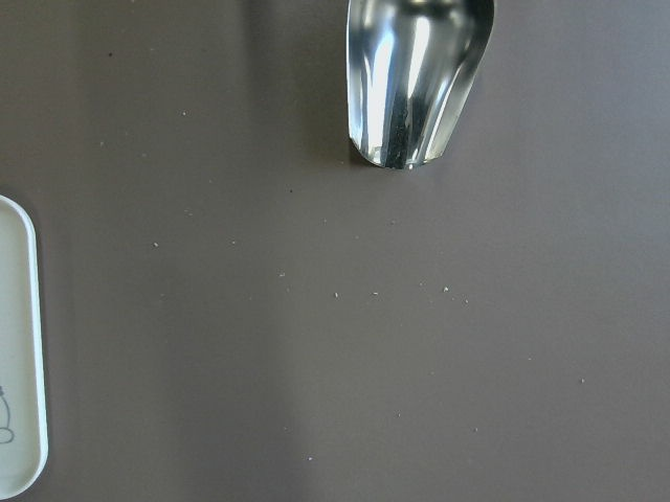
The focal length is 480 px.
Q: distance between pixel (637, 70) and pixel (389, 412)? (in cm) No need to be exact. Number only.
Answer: 31
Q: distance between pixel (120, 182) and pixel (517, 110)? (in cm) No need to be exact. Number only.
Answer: 30
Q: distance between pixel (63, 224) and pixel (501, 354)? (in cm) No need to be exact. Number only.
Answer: 34
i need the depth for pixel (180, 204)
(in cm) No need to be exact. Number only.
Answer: 36
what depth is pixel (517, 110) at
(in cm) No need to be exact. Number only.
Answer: 36
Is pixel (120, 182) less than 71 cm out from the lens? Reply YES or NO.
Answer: YES
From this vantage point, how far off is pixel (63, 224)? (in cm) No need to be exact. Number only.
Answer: 36
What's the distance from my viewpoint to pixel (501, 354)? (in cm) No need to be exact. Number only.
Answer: 36
